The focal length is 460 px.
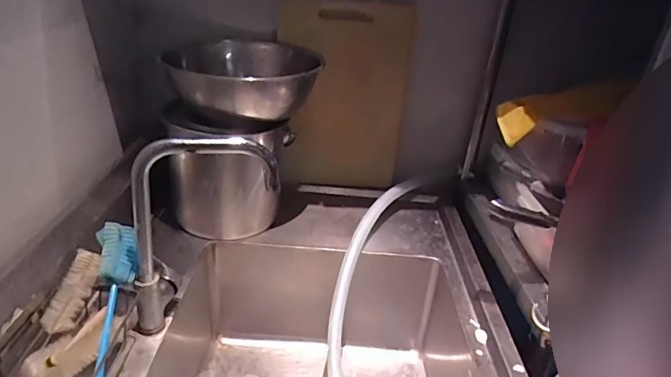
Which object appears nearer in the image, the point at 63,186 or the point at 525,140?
the point at 63,186

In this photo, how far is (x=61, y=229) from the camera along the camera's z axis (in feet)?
2.392

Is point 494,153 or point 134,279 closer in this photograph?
point 134,279

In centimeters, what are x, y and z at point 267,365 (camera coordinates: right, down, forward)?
(-16.0, 41.9, 108.3)

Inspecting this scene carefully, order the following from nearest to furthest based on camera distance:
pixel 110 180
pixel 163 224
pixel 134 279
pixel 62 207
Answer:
pixel 134 279 < pixel 62 207 < pixel 110 180 < pixel 163 224

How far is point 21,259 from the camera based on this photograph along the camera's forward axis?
64.4 centimetres

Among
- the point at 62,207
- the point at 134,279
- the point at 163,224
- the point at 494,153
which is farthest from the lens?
the point at 494,153

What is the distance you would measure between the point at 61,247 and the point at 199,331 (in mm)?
477

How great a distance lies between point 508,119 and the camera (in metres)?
0.999

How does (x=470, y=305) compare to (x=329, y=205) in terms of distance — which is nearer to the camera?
(x=470, y=305)

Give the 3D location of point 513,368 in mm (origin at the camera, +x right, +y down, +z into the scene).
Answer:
(286, 290, 738)

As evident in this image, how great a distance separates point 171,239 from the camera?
99.9cm

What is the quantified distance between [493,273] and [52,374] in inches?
31.39

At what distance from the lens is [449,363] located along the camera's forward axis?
1127mm

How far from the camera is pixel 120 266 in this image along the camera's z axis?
690 mm

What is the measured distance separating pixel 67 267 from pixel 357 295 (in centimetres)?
61.5

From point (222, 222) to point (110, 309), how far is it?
49.5 cm

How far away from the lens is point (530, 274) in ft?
2.891

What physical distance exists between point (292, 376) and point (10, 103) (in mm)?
780

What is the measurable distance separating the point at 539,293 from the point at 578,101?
15.66 inches

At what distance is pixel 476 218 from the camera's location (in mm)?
1129

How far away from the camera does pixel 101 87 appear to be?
965 millimetres

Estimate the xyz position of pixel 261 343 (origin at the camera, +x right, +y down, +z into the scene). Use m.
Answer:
(-0.180, 0.378, 1.116)
